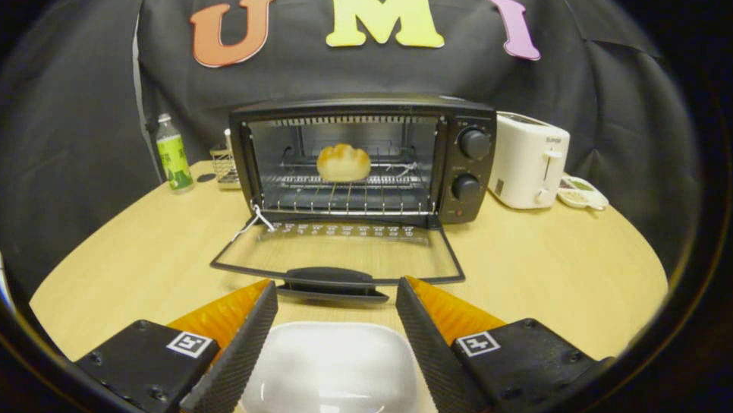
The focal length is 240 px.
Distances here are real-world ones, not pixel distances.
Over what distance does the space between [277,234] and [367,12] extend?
2.367 ft

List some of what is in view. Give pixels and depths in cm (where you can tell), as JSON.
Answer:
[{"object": "toaster oven", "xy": [366, 161], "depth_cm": 33.1}, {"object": "white plate", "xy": [331, 377]}, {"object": "white toaster", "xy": [528, 159], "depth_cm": 32.9}, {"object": "wooden table", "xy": [544, 267]}, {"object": "green-labelled bottle", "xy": [174, 153], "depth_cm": 38.5}, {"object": "wire rack", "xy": [347, 193]}]

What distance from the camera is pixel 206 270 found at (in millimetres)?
261

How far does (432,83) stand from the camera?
594 millimetres

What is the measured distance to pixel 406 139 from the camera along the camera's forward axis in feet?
1.550

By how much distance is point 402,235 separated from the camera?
335 mm

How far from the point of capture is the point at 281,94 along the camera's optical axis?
0.587 metres

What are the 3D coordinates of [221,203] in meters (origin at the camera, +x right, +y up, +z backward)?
(-0.275, 0.001, -0.409)

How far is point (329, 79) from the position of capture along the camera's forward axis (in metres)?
0.581

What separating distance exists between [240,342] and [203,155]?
2.642 feet

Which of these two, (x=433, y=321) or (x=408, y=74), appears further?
(x=408, y=74)

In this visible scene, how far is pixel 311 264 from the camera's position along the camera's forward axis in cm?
28.8

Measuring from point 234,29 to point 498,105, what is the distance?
0.878 m

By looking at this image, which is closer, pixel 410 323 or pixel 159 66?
pixel 410 323

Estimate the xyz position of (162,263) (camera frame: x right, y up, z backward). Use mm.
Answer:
(-293, -107, -254)

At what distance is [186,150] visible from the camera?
2.128 ft

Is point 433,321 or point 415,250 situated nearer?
point 433,321

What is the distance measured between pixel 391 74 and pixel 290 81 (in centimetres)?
28.6
